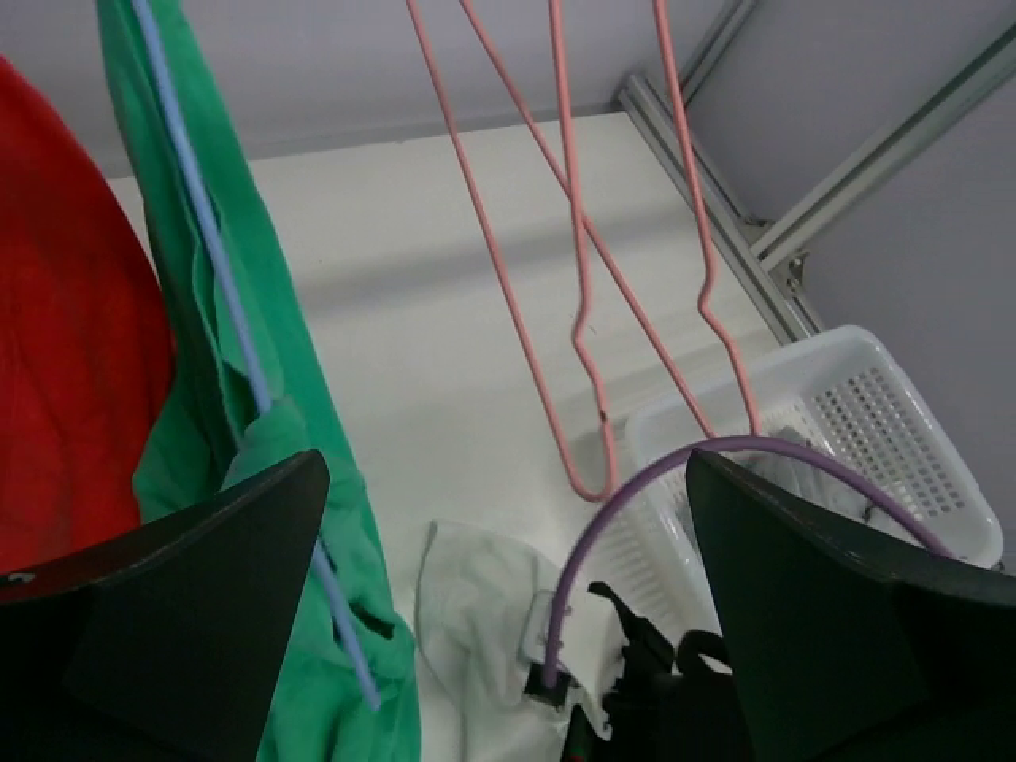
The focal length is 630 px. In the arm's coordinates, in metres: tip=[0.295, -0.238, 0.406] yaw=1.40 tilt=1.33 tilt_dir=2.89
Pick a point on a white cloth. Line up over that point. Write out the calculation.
White cloth: pixel (481, 578)
Spot straight below the gripper: (389, 592)
Offset right in the picture: about 0.089 m
Offset up in the picture: about 0.029 m
Picture right, in the arm's axes = (cos(yaw), sin(yaw)) = (cos(1.40), sin(1.40)) = (0.170, 0.985)
Picture up, in the arm's axes = (-sin(yaw), cos(yaw)) = (-0.985, 0.170)
Move = offset right * picture right + offset up * picture up = 0.089 * (0.170, 0.985) + 0.029 * (-0.985, 0.170) = (-0.013, 0.093) m
Target = tip + move = (0.295, -0.238) + (-0.013, 0.093) = (0.282, -0.145) m
Distance to move = sqrt((-0.013)^2 + 0.093^2) = 0.094 m
Lined up already (within 0.02 m)? 0.094 >= 0.02, so no
